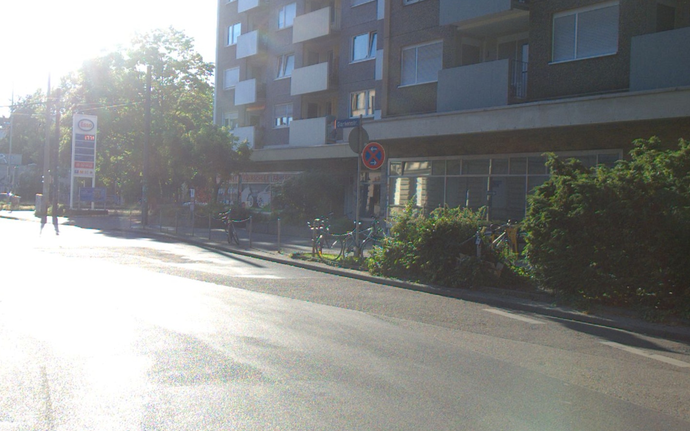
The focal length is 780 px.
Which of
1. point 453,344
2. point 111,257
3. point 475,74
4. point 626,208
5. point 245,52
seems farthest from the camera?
point 245,52

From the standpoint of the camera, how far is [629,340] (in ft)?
31.2

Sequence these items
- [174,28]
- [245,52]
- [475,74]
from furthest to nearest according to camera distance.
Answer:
[174,28], [245,52], [475,74]

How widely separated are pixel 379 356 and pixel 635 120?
1399 cm

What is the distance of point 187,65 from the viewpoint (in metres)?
66.6

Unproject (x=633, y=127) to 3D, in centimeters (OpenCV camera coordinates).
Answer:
(745, -218, 2054)

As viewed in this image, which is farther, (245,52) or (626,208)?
(245,52)

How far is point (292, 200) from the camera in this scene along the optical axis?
109 ft

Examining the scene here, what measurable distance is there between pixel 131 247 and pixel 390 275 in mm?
10784

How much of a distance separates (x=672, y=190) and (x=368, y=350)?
5.23 meters

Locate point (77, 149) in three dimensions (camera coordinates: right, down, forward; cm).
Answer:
(-2024, -477, 5802)

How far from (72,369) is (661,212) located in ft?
28.1

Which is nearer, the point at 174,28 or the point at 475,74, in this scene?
the point at 475,74

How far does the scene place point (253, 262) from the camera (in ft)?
64.5

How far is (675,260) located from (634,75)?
966 cm

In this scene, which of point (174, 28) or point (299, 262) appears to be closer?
point (299, 262)

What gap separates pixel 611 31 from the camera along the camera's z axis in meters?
21.2

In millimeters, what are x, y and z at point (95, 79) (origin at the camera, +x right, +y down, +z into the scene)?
(-20492, -10682, 62898)

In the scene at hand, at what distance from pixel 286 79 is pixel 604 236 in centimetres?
3348

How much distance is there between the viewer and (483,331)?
9646 mm

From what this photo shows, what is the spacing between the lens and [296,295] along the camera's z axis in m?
12.7

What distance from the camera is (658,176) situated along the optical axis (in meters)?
11.2

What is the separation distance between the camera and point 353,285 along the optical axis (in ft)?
49.1
